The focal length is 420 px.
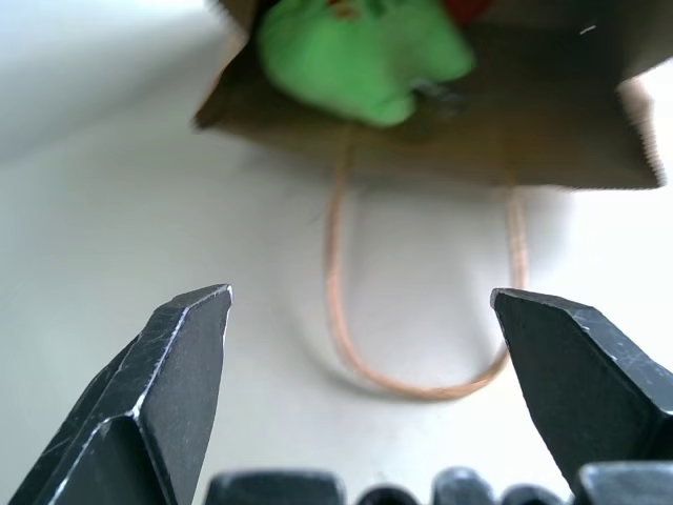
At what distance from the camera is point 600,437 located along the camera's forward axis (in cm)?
6.7

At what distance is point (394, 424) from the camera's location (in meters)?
0.144

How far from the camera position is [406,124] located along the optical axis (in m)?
0.198

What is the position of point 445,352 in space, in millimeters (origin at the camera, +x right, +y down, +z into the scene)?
(43, 38, 157)

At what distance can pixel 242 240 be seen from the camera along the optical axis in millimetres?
183

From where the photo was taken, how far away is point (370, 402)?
14.8 cm

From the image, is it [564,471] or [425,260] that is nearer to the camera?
[564,471]

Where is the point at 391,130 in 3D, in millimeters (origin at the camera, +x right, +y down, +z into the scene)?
(29, -58, 197)

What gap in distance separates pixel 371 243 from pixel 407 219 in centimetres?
2.1

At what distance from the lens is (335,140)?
192mm

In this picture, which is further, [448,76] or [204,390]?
[448,76]

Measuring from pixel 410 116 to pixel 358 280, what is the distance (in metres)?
0.086

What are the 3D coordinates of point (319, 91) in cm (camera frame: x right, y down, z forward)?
(-0.5, -7.2, 18.4)

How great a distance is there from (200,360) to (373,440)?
0.085m

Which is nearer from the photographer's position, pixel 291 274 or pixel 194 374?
pixel 194 374

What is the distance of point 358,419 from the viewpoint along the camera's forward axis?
0.145 meters

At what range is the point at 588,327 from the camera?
7.1 cm

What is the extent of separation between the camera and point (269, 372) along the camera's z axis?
0.152 m

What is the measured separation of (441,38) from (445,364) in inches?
5.65

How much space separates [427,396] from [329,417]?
1.41 inches

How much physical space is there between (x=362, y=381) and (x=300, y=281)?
0.155 ft
